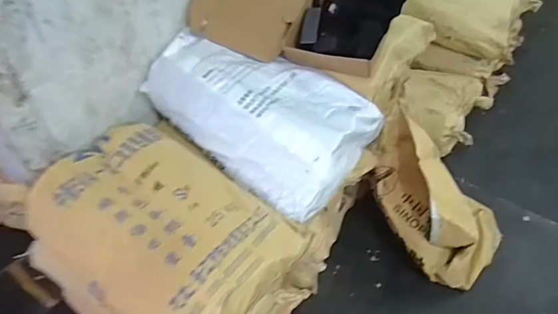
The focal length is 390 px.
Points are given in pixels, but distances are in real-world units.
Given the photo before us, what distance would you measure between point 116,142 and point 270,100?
43.7 centimetres

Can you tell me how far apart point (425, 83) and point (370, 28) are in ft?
2.560

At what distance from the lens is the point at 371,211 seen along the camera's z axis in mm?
1579

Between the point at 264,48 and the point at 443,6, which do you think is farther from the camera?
the point at 443,6

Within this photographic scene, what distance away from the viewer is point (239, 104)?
111.4 centimetres

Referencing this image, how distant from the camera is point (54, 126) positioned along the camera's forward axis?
1010mm

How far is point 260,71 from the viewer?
46.61 inches

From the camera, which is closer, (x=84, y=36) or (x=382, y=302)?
(x=84, y=36)

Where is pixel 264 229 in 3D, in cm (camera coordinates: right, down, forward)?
(-3.7, 17.9, 97.5)

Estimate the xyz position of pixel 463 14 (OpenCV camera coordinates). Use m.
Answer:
(0.885, -0.681, 1.883)

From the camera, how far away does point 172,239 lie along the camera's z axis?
0.883 m

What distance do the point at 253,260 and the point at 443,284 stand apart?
31.53 inches

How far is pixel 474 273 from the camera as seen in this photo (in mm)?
1379

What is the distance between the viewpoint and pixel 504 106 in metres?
2.370

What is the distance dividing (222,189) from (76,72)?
1.548 ft

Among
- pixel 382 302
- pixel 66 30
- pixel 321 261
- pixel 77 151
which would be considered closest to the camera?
pixel 66 30

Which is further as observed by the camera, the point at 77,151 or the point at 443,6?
the point at 443,6

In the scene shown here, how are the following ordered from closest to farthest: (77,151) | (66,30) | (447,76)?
(66,30), (77,151), (447,76)

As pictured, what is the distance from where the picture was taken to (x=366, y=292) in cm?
136.9

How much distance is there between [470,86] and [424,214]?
2.871 feet

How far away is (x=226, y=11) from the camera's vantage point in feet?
4.051

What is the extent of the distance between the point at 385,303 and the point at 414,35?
3.033 ft

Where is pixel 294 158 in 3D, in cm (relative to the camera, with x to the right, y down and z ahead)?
(4.2, 0.4, 106.1)
